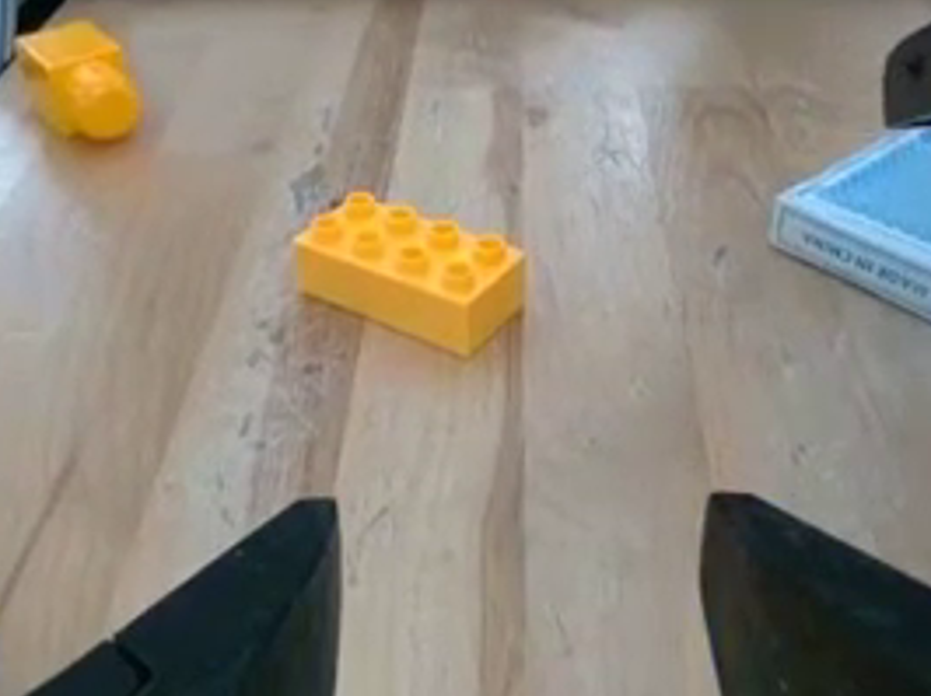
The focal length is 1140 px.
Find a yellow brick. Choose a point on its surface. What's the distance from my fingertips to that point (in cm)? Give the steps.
Where the fingertips would meet: pixel (520, 536), depth ≈ 10.9 cm
Yellow brick: pixel (421, 274), depth ≈ 32.3 cm
Forward = object depth − fingertip depth = 32.3 − 10.9 = 21.4 cm
Right of the fingertips ≈ -0.7 cm
Down from the fingertips ≈ -3.8 cm
Total distance = √(forward² + right² + down²) = √(21.4² + (-0.7)² + (-3.8)²) = 21.7 cm
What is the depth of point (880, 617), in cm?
7.7
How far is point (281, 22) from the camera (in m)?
0.53
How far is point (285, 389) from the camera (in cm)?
31.6
